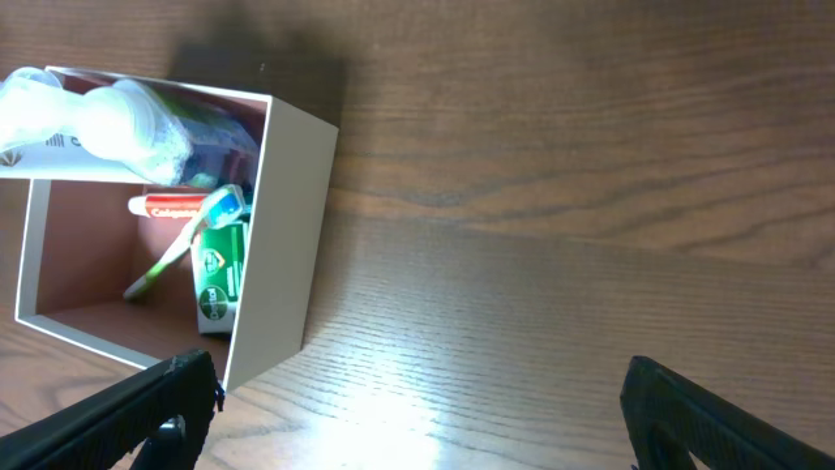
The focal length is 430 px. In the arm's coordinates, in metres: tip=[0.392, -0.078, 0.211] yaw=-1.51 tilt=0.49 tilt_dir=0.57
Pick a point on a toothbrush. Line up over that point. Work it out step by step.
Toothbrush: pixel (222, 209)
Where the gripper would land: (491, 280)
Error right in the image ~ -0.192 m
Error up in the image ~ 0.051 m
Image right, in the arm's axes = (cos(yaw), sin(yaw)) = (cos(-1.51), sin(-1.51)) = (0.061, -0.998)
Image up, in the arm's axes = (-sin(yaw), cos(yaw)) = (0.998, 0.061)
Move = error right * image right + error up * image up = -0.192 * (0.061, -0.998) + 0.051 * (0.998, 0.061) = (0.039, 0.195) m
Target = tip + move = (0.392, -0.078) + (0.039, 0.195) = (0.431, 0.117) m
Distance to move = sqrt(0.039**2 + 0.195**2) = 0.199 m
Lined up to begin with (within 0.02 m)? 0.199 >= 0.02, so no
